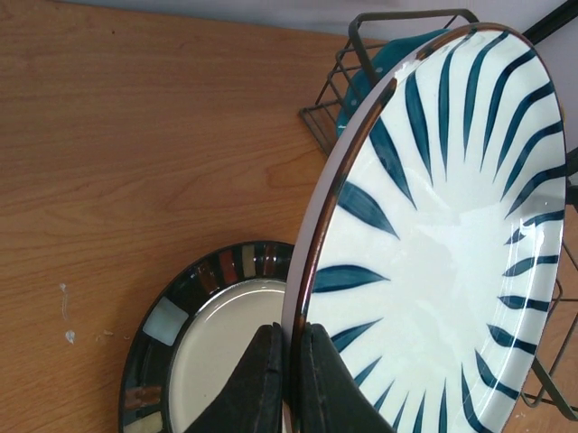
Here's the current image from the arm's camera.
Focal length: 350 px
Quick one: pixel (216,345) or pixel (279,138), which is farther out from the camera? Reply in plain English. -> I'd go with pixel (279,138).
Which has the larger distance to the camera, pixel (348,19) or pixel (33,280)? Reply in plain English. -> Pixel (348,19), I'd say.
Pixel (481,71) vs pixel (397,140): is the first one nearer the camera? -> no
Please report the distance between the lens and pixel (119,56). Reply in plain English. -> About 32.5 centimeters from the camera.
